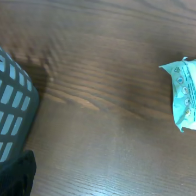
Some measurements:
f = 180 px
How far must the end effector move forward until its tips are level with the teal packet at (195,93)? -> 6.4 inches.
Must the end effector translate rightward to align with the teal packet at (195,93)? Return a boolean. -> True
